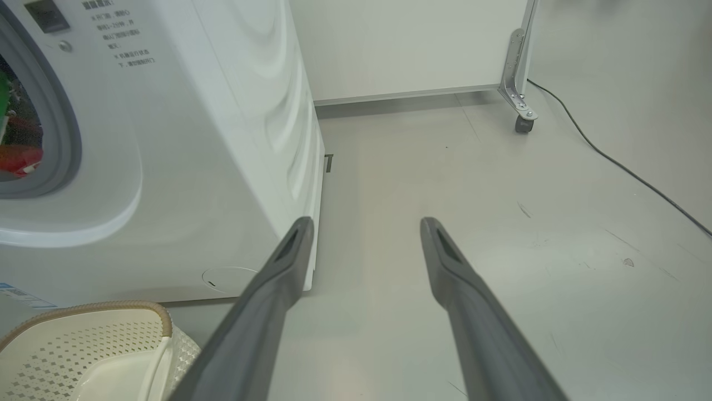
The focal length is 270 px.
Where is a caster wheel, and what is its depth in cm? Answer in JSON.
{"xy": [525, 124], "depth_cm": 79.7}
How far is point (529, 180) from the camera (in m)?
0.706
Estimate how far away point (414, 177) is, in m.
0.758
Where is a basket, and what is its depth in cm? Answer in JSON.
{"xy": [107, 351], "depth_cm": 48.1}
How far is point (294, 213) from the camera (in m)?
0.471
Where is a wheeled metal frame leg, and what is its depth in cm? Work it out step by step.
Pixel: (508, 87)
Endpoints: (509, 44), (522, 132)
Size in the image = √((522 - 509)² + (132 - 44)²) = 89 px
Real size ≈ 26.9 cm
Depth = focal length · real size / size in the image = 270 · 26.9 / 89 = 81.6 cm
